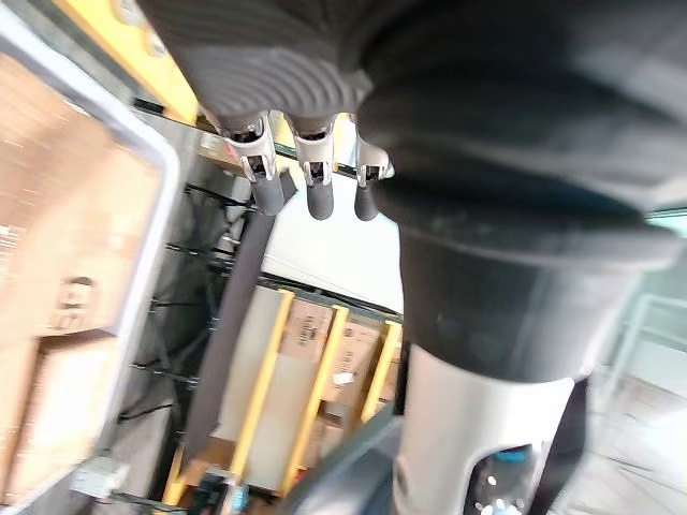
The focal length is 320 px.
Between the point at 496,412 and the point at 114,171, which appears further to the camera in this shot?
the point at 114,171

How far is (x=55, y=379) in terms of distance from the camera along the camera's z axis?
0.376 metres

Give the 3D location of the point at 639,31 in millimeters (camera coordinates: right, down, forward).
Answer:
(39, -33, 44)

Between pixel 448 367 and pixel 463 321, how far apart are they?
13mm

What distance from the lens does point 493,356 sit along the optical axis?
0.222 feet

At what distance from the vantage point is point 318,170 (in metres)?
0.161

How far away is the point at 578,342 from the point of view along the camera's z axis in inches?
2.58

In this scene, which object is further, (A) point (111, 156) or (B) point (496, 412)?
(A) point (111, 156)

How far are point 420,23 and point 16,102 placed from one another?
1.117 feet

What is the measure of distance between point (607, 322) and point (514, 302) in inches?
0.89

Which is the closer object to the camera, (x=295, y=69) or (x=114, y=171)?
(x=295, y=69)

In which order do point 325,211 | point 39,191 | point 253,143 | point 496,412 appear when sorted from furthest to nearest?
1. point 39,191
2. point 325,211
3. point 253,143
4. point 496,412

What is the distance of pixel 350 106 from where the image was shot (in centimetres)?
8.9

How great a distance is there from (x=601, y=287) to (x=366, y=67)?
0.207ft

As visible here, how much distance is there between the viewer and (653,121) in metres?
0.050

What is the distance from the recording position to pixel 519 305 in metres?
0.062

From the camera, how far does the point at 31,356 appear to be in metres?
0.350

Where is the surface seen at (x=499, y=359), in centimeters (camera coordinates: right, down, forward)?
(3.0, 1.9, 6.7)

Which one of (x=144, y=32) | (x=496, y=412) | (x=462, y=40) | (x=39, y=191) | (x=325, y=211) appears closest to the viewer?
(x=462, y=40)

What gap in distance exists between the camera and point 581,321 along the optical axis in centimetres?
6.3

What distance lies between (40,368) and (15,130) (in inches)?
10.34

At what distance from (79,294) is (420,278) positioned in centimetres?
47.3

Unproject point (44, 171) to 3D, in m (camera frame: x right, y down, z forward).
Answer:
(-0.279, -0.088, 0.289)
